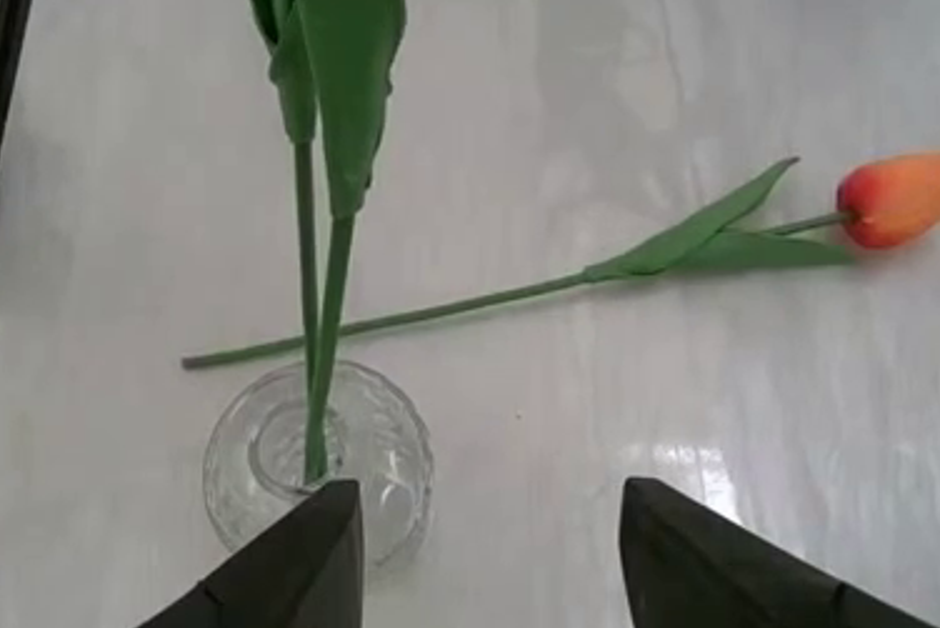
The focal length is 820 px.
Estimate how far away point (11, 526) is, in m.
0.330
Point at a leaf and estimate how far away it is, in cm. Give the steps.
Location: (741, 251)
Edge pixels: (693, 251), (851, 251)
Size in the image = 851 − 693 = 158 px
Physical size ≈ 6.7 cm
Depth = focal length × physical size ÷ size in the image = 820 × 6.7 ÷ 158 = 34.8 cm
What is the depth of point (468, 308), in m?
0.344
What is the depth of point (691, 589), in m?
0.083
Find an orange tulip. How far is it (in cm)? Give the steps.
Location: (896, 191)
Edge pixels: (890, 158), (910, 238)
Size in the image = √((910 − 890)² + (238 − 158)²) = 82 px
Physical size ≈ 3.2 cm
Depth = focal length × physical size ÷ size in the image = 820 × 3.2 ÷ 82 = 32.0 cm
